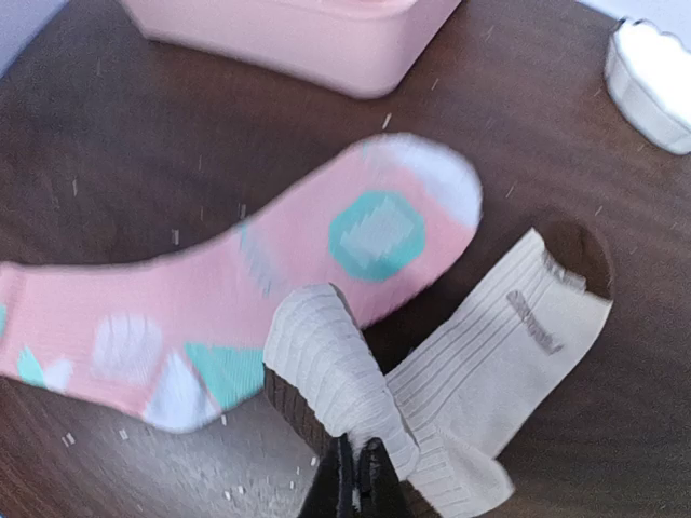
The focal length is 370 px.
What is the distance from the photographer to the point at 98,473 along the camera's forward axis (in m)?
0.170

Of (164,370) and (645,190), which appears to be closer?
(164,370)

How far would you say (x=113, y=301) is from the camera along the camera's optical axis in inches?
7.71

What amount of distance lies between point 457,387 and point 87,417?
23.2 cm

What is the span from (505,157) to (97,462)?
1.120ft

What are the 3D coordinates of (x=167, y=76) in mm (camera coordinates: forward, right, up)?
(271, -163, 161)

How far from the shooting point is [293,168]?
230 mm

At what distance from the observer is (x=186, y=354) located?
182mm

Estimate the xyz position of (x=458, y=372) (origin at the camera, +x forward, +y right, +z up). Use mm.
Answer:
(178, 56, -60)

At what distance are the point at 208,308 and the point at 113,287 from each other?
72 mm

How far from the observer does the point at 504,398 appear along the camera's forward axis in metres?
0.176

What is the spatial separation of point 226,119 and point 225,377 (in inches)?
7.13

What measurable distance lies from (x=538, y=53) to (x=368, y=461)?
1.111 ft

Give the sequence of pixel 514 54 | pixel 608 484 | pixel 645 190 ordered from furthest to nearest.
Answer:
pixel 514 54
pixel 645 190
pixel 608 484

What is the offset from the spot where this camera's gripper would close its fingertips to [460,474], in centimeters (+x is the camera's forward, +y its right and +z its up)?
(6.2, 5.3, -5.3)

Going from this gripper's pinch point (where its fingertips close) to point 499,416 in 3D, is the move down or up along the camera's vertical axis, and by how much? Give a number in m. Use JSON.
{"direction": "down", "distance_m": 0.031}

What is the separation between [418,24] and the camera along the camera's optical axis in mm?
205

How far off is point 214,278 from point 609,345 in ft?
0.795

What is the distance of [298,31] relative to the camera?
19.8 centimetres

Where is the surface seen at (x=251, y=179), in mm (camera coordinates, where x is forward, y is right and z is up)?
(230, -65, 50)

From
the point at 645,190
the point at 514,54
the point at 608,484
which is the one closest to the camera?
the point at 608,484

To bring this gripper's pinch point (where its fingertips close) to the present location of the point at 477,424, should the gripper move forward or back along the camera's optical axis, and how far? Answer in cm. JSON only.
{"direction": "forward", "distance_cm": 7.8}

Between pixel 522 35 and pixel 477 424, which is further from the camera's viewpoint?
pixel 522 35

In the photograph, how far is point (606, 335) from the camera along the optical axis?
7.32 inches

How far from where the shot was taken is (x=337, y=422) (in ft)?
0.308

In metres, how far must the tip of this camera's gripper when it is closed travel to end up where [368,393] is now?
0.018

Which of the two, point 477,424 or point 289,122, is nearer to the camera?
point 477,424
